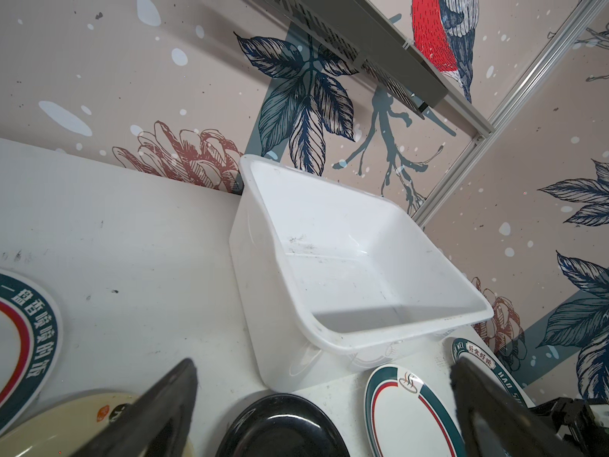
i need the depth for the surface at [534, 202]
That's 631 mm.
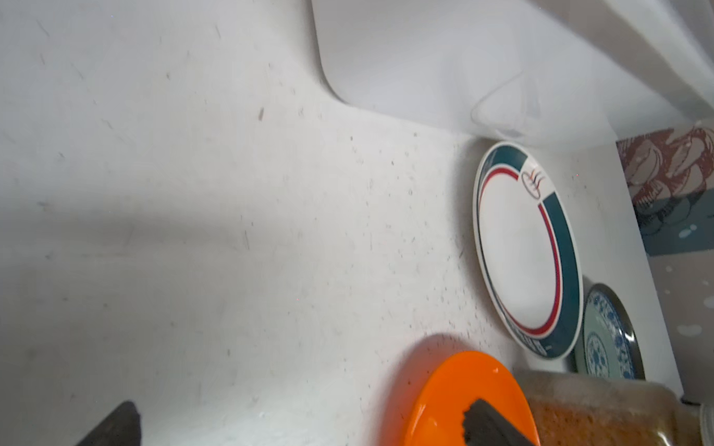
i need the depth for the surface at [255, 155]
That's 184 mm.
